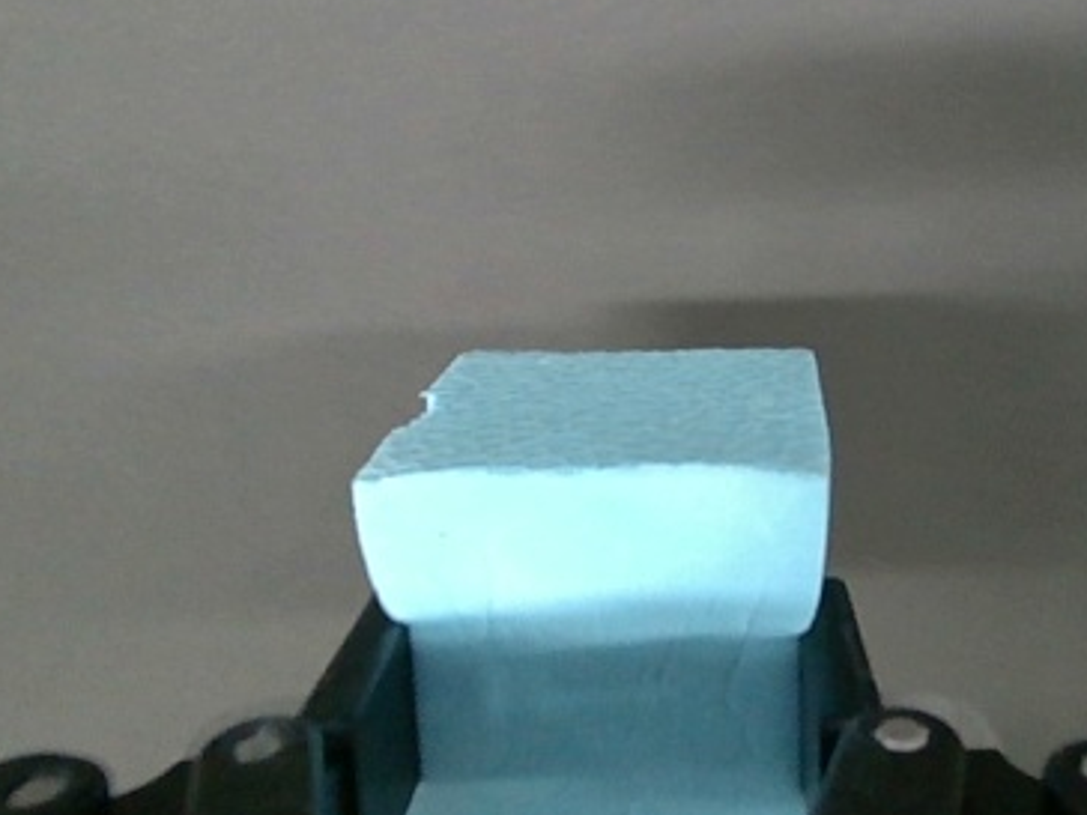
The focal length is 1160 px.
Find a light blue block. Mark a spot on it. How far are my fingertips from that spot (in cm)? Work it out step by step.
Where the fingertips would meet: at (614, 689), depth ≈ 16.4 cm
Light blue block: at (595, 523), depth ≈ 13.9 cm
Forward = object depth - fingertip depth = 13.9 - 16.4 = -2.5 cm
Right of the fingertips ≈ -0.1 cm
Down from the fingertips ≈ -3.0 cm
Total distance = √(forward² + right² + down²) = √((-2.5)² + (-0.1)² + (-3.0)²) = 3.9 cm
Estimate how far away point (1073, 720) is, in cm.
28.5
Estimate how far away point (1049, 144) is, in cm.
24.1
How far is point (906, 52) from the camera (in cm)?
23.7
